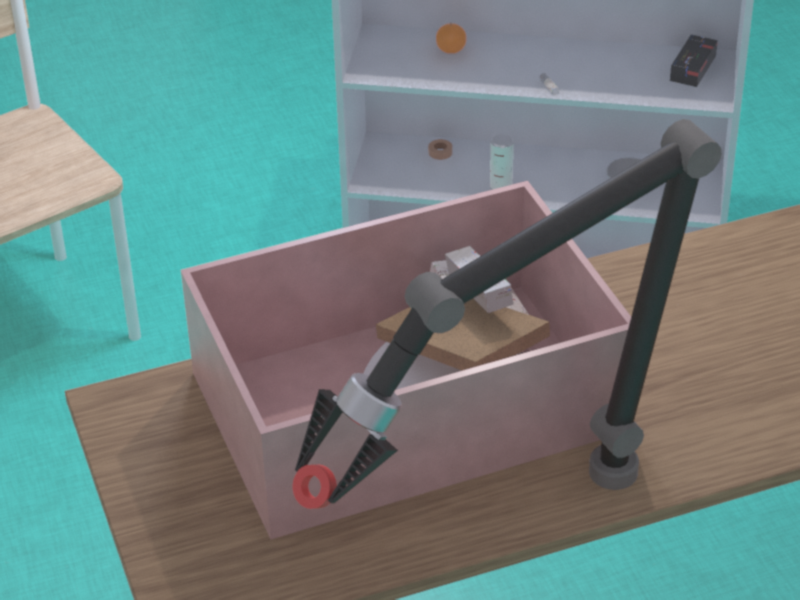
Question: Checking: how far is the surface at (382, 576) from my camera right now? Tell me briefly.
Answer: Somewhere near 275 centimetres.

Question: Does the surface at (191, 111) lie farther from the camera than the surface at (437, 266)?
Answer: yes

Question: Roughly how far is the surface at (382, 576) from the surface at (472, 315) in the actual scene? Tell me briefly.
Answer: Roughly 48 centimetres.

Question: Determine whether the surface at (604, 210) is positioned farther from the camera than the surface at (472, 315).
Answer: no

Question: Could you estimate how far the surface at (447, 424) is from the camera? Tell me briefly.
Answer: Approximately 280 centimetres.

